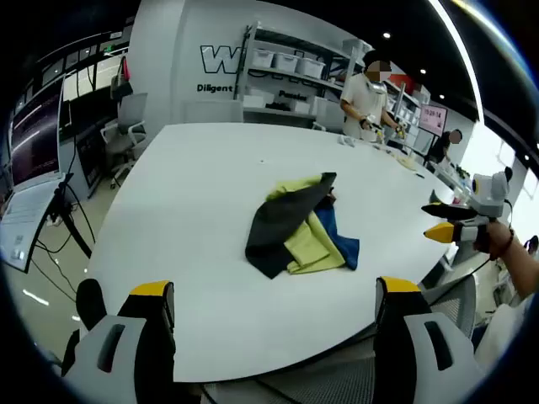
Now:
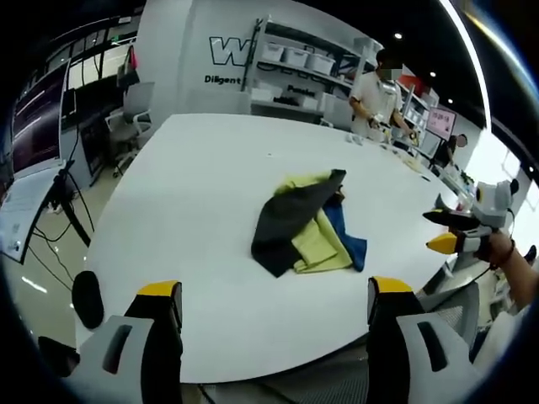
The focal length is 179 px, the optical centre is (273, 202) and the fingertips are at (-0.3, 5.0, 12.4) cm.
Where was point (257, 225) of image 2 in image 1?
[250, 230]
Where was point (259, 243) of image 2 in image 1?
[252, 247]
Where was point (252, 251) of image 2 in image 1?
[246, 255]
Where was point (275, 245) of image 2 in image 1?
[268, 248]
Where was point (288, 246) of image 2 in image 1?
[281, 248]
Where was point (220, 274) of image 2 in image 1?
[215, 278]
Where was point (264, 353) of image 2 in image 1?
[260, 352]
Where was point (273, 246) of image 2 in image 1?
[266, 249]
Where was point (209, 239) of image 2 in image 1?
[204, 245]
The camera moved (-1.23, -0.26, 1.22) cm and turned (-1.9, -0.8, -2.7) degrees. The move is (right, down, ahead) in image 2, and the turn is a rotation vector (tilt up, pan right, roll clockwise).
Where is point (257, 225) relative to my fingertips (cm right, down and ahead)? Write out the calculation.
Same point in image 1: (250, 230)
Lens distortion: small
Without the rotation = (250, 230) rotated by (1.9, 0.8, 2.7) degrees = (251, 223)
Parallax in x = 251 - 257 = -6 px, too small to triangulate
Depth by eye ≈ 33.5 cm
Right of the camera = (x - centre x) × depth / focal length = (257 - 273) × 33.5 / 179 = -3.0 cm
Down from the camera = (y - centre y) × depth / focal length = (225 - 202) × 33.5 / 179 = 4.3 cm
From the fingertips = (right, down, depth) - fingertips = (-3.0, 4.3, 33.5) - (-0.3, 5.0, 12.4) = (-2.7, -0.7, 21.1) cm
If I closed now, would that point be between the fingertips? no
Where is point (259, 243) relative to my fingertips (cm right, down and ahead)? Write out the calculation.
Same point in image 1: (252, 247)
Lens distortion: small
Without the rotation = (252, 247) rotated by (1.9, 0.8, 2.7) degrees = (253, 240)
Parallax in x = 253 - 259 = -6 px, too small to triangulate
Depth by eye ≈ 29.8 cm
Right of the camera ≈ -2.5 cm
Down from the camera ≈ 7.1 cm
From the fingertips = (right, down, depth) - fingertips = (-2.5, 7.1, 29.8) - (-0.3, 5.0, 12.4) = (-2.2, 2.1, 17.4) cm
If I closed now, would that point be between the fingertips? no
